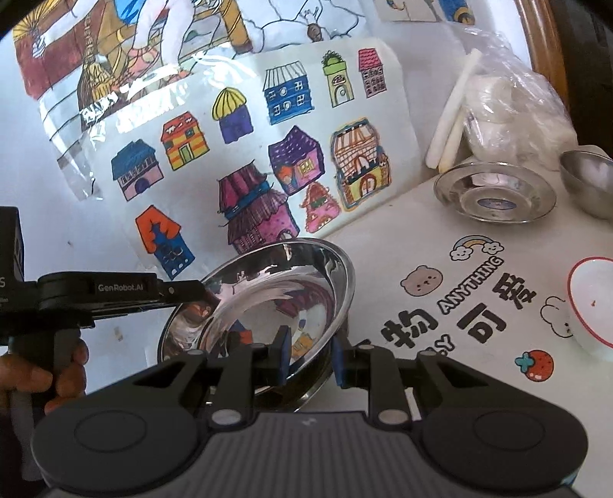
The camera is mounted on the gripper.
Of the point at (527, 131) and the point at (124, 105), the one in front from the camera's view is the point at (124, 105).
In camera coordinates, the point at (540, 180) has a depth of 26.1 centimeters.
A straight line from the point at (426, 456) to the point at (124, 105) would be 30.4 centimeters long.
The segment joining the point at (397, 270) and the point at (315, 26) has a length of 27.9 centimeters.
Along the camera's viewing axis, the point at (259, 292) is 22.4 centimeters out.
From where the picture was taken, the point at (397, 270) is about 26.4 centimeters away.
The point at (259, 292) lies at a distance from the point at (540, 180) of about 36.2 centimeters.
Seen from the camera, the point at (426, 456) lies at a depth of 4.2 centimeters.
